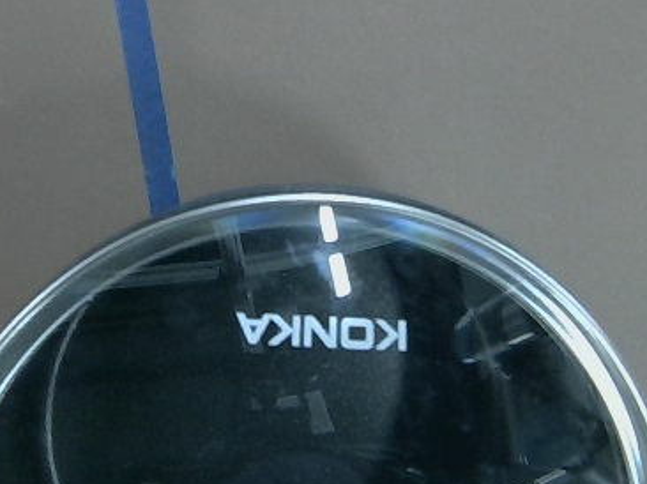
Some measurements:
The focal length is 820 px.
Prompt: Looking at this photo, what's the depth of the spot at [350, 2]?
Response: roughly 26.5 cm

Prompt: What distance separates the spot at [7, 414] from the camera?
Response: roughly 22.4 cm

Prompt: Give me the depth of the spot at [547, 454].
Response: roughly 23.9 cm

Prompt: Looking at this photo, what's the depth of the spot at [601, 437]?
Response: roughly 23.6 cm

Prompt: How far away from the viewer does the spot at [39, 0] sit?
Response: roughly 25.2 cm

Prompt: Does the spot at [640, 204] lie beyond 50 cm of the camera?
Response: nope

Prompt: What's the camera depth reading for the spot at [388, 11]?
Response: roughly 26.7 cm

